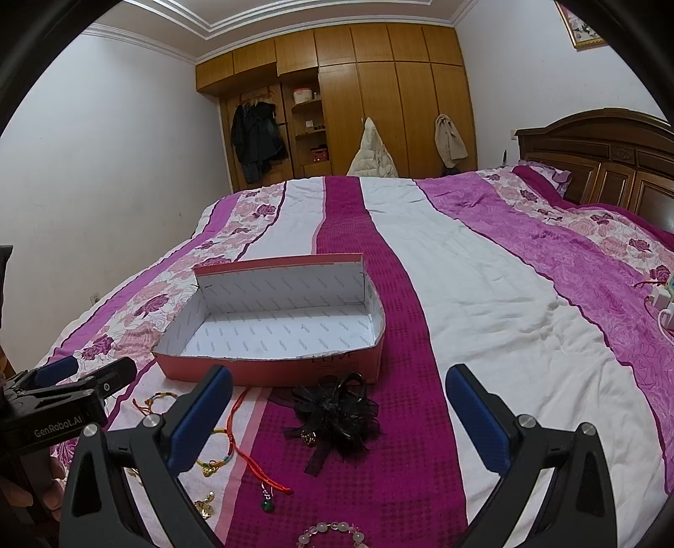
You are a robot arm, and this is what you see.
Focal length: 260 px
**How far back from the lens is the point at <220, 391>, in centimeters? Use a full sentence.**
From where the picture was taken, the point at <220, 391> is about 9.3 cm away.

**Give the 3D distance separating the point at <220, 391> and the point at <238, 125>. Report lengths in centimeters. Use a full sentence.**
A straight line from the point at <220, 391> to the point at <238, 125> would be 345.0 cm long.

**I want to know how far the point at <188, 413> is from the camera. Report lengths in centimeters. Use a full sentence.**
From the viewpoint of this photo, the point at <188, 413> is 6.9 cm away.

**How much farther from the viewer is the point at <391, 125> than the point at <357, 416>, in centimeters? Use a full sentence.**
Subtracting the depth of the point at <357, 416> from that of the point at <391, 125> gives 197.3 cm.

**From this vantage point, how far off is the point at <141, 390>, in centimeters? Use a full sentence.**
The point at <141, 390> sits 25.2 cm from the camera.

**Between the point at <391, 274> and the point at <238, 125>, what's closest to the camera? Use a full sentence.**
Depth-wise, of the point at <391, 274> and the point at <238, 125>, the nearer is the point at <391, 274>.

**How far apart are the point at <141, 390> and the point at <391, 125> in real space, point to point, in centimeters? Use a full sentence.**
As the crow flies, the point at <141, 390> to the point at <391, 125> is 274.3 cm.

